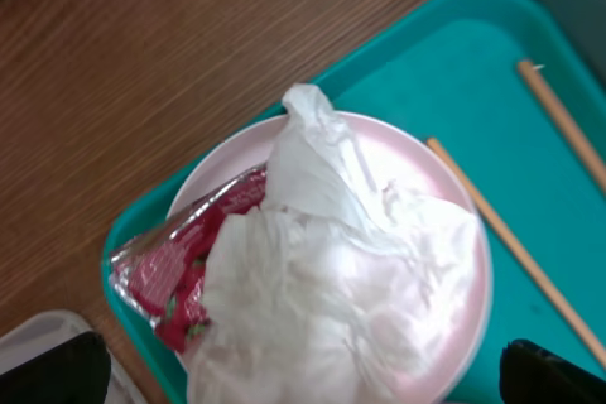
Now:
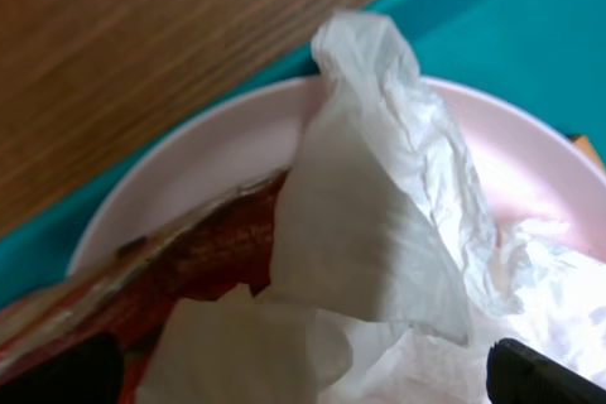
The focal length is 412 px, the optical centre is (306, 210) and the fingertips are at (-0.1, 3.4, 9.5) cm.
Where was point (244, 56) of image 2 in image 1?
[252, 106]
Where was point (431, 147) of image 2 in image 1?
[341, 142]
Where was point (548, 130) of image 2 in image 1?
[410, 135]
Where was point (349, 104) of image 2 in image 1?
[297, 123]
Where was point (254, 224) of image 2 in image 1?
[260, 183]
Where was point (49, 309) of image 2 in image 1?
[160, 233]
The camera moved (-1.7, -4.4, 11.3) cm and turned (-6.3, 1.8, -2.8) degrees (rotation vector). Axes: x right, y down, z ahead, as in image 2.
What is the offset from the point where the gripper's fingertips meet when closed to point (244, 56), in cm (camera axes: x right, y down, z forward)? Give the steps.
Same point in image 1: (252, 106)
Lens distortion: small
Corrected for the turn = (252, 106) rotated by (6.3, -1.8, 2.8) degrees = (243, 53)
Shift in y = 53 - 56 = -3 px, too small to triangulate
Estimated depth ≈ 13.7 cm
Right of the camera = (x - centre x) × depth / focal length = (244 - 306) × 13.7 / 412 = -2.1 cm
Down from the camera = (y - centre y) × depth / focal length = (56 - 210) × 13.7 / 412 = -5.1 cm
From the fingertips = (right, down, depth) - fingertips = (-2.1, -5.1, 13.7) - (-0.1, 3.4, 9.5) = (-2.0, -8.5, 4.2) cm
Is that point where the fingertips would close? no
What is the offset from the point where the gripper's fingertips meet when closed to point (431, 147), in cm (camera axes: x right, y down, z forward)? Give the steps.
Same point in image 1: (341, 142)
Lens distortion: small
Corrected for the turn = (341, 142) rotated by (6.3, -1.8, 2.8) degrees = (333, 96)
Shift in x = 333 - 431 = -98 px
Pixels from centre = 333 - 306 = 27 px
Depth = (focal length × move right - pixels from centre × move ahead) / shift = (412 × (-1.7) - 27 × 11.3) / (-98) = (-700.4 - 305.1) / (-98) = -1005.5 / (-98) = 10.3 cm
Right of the camera = (x - centre x) × depth / focal length = (431 - 306) × 10.3 / 412 = 3.1 cm
Down from the camera = (y - centre y) × depth / focal length = (147 - 210) × 10.3 / 412 = -1.6 cm
From the fingertips = (right, down, depth) - fingertips = (3.1, -1.6, 10.3) - (-0.1, 3.4, 9.5) = (3.2, -5.0, 0.8) cm
Is that point where the fingertips would close? no
